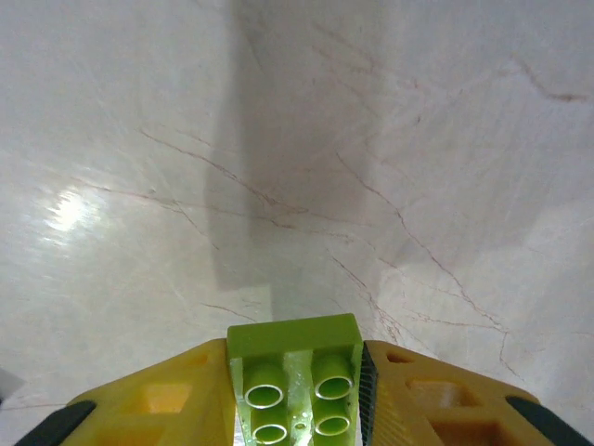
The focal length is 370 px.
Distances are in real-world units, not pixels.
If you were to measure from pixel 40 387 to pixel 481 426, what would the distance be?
0.132 meters

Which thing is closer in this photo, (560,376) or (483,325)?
(483,325)

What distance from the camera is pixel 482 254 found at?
0.124 m

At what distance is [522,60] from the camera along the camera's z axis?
3.79 inches

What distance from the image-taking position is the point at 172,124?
0.090 meters

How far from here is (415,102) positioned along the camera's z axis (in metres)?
0.097

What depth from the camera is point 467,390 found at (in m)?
0.066

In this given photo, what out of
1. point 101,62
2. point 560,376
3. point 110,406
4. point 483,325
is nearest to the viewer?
point 110,406

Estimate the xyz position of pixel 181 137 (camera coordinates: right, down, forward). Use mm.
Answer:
(-28, -22, 91)

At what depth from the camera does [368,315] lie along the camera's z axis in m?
0.128

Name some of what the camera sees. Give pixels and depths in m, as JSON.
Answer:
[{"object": "lime lego", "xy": [295, 373], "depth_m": 0.084}]

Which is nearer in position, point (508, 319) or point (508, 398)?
point (508, 398)

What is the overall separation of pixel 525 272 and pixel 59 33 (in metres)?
0.156

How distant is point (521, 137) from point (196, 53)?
93mm

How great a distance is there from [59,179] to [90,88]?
0.081ft

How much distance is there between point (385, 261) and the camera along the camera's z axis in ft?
0.390

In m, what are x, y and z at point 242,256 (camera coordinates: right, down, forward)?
(-0.015, 0.010, 0.110)

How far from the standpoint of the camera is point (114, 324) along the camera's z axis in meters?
0.114
